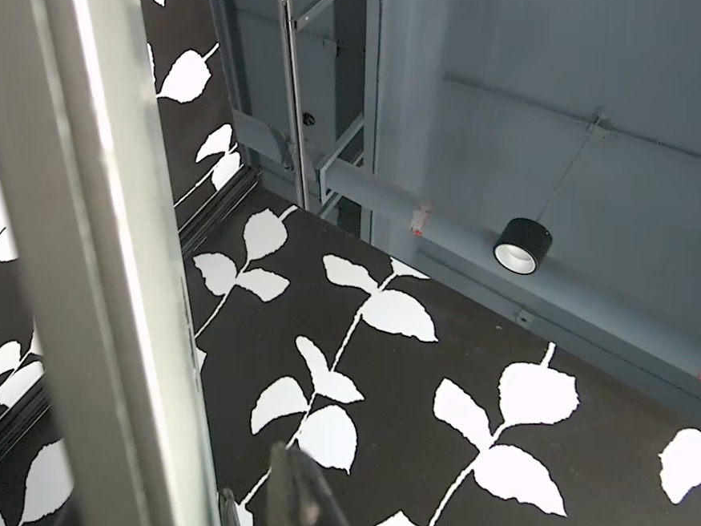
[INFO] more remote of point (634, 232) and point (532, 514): Point (634, 232).
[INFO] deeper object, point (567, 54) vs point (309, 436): Point (567, 54).
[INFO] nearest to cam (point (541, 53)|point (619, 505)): Point (619, 505).
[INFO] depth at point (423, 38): 246 centimeters.
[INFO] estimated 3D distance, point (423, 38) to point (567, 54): 59 centimeters.
